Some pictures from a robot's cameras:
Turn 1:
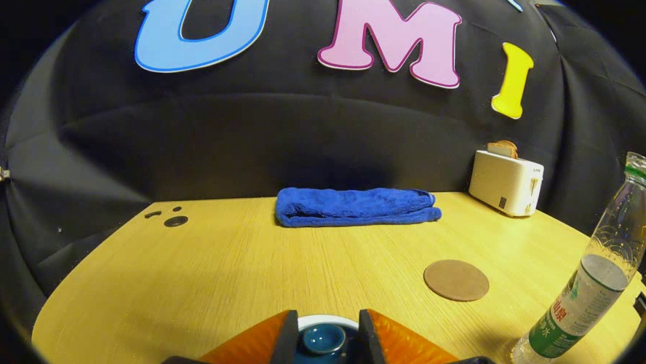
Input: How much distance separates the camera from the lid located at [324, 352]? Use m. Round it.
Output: Approximately 0.10 m
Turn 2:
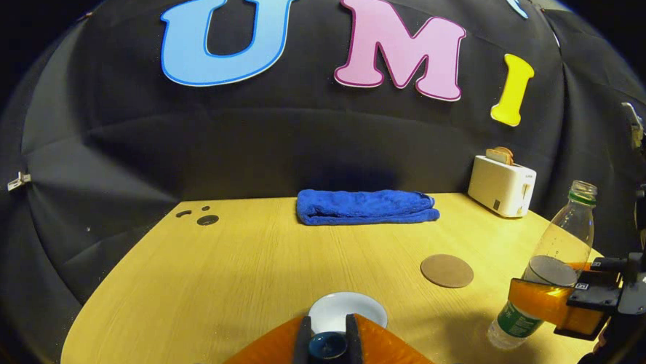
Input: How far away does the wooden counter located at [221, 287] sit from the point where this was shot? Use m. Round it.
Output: Approximately 0.30 m
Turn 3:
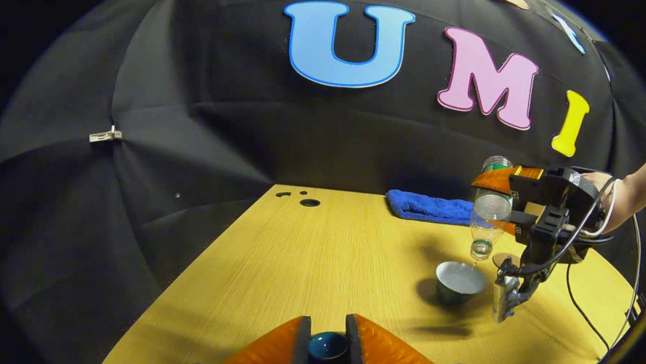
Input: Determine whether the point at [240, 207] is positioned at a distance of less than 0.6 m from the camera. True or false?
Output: False
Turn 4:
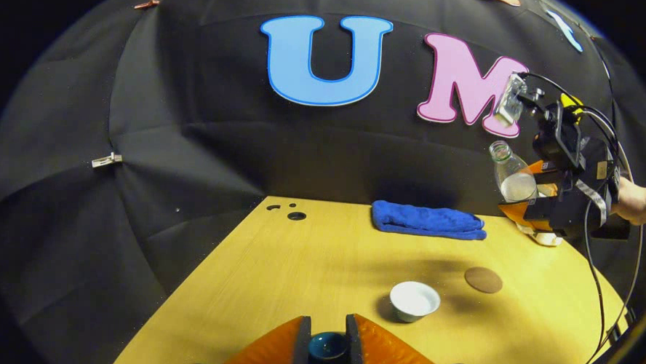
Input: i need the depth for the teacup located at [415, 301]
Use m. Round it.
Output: Approximately 0.33 m
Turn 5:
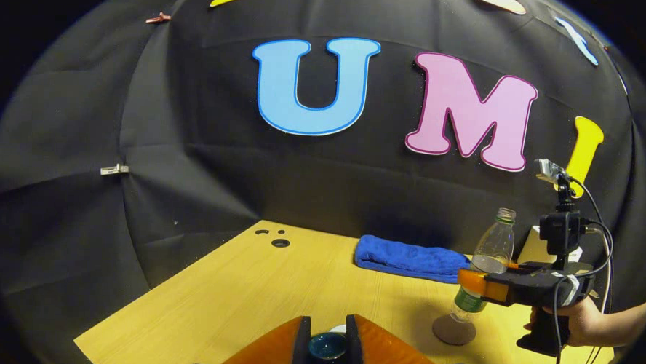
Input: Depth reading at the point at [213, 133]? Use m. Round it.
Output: Approximately 0.70 m
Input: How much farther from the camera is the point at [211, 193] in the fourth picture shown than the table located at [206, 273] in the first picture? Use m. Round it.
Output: 0.48 m
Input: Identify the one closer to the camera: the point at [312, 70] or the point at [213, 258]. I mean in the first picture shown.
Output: The point at [213, 258]
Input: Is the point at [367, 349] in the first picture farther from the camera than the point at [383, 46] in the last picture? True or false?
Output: False
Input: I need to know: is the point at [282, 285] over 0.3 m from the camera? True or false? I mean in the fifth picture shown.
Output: True
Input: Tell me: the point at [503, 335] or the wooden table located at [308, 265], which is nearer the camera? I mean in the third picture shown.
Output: The point at [503, 335]
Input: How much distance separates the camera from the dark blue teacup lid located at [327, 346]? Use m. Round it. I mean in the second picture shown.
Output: Approximately 0.09 m
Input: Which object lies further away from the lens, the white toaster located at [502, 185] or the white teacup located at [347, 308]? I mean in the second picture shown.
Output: The white toaster
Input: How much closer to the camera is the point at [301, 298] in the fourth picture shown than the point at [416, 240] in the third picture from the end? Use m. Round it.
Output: 0.11 m
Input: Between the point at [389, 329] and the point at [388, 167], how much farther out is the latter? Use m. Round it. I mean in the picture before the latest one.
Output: Approximately 0.40 m
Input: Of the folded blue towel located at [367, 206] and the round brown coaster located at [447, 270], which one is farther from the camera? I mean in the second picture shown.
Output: The folded blue towel
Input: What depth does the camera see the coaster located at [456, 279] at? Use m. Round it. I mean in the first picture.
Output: Approximately 0.25 m
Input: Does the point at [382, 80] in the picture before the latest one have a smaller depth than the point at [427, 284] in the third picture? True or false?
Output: False
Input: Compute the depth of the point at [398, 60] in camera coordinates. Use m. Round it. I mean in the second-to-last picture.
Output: Approximately 0.52 m
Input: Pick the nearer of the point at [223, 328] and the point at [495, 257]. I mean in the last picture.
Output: The point at [495, 257]
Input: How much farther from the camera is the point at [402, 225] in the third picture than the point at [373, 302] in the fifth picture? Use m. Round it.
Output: 0.13 m
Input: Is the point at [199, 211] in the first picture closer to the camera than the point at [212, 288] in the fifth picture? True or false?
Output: False
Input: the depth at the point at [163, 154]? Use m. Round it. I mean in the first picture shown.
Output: Approximately 0.47 m
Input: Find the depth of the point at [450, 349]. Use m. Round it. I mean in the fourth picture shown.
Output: Approximately 0.23 m
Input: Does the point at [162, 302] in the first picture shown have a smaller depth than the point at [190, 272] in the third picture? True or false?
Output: True
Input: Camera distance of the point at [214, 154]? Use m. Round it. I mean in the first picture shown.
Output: Approximately 0.50 m
